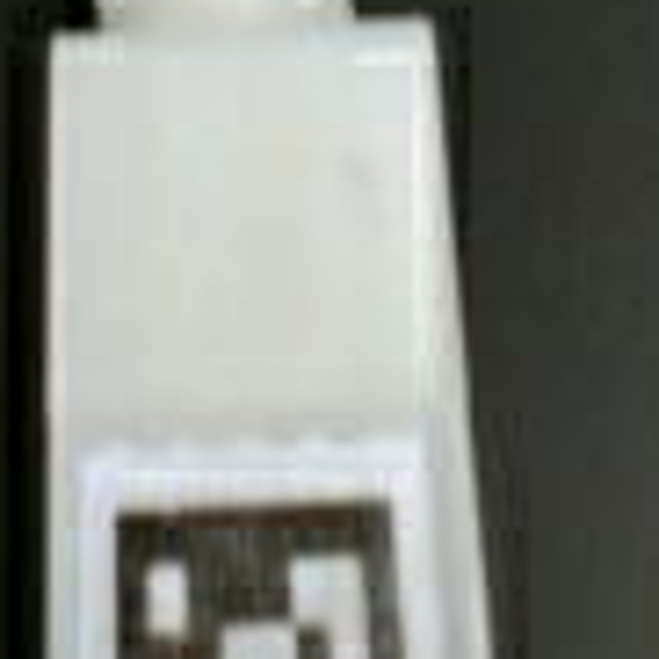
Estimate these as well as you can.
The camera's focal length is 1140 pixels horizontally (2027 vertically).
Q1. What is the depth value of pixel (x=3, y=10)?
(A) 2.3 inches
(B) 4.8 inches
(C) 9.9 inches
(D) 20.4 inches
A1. B

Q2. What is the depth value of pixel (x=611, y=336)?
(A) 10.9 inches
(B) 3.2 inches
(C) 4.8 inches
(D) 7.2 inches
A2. C

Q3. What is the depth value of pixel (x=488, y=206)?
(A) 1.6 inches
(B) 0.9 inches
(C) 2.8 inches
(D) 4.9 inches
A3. D

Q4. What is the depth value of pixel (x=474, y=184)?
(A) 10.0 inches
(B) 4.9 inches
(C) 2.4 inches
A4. B

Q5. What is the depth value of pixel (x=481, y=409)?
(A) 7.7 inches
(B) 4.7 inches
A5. B

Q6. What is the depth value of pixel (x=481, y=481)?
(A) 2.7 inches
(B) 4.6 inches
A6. B

